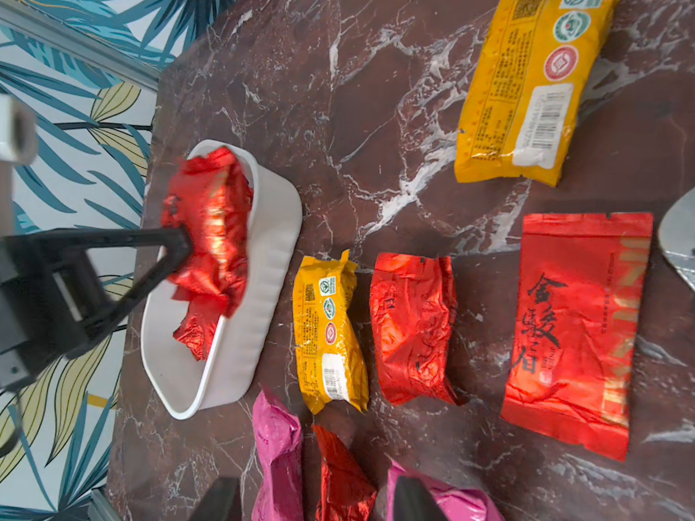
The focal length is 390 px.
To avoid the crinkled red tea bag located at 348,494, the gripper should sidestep left.
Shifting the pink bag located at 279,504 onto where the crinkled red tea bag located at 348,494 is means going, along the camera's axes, 0.05 m to the right, 0.03 m up and 0.04 m back.
